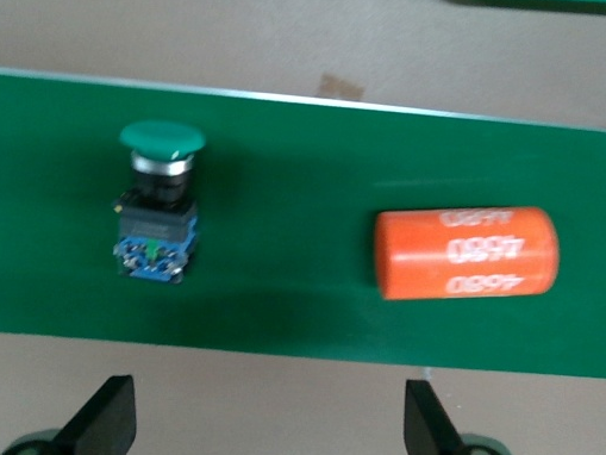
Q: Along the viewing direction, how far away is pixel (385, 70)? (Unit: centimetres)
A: 29.6 centimetres
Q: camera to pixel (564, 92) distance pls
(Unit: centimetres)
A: 30.1 centimetres
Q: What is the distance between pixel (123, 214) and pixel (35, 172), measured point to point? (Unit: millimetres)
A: 61 millimetres
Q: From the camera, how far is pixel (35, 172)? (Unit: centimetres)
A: 24.3 centimetres
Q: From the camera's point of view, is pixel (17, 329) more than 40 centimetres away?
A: nope
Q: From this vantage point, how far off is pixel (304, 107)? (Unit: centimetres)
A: 23.6 centimetres
